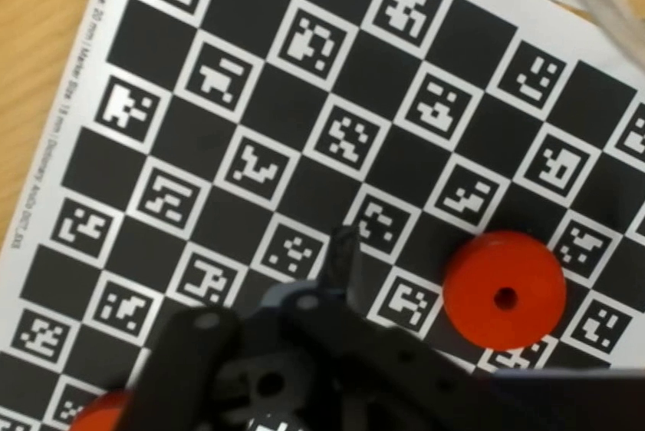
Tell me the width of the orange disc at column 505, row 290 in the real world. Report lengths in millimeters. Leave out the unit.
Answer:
37
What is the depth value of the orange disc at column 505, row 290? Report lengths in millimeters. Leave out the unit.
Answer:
173
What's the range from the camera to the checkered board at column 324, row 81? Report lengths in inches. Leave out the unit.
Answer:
6.3
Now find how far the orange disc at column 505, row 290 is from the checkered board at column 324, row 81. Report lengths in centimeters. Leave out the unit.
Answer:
8.3
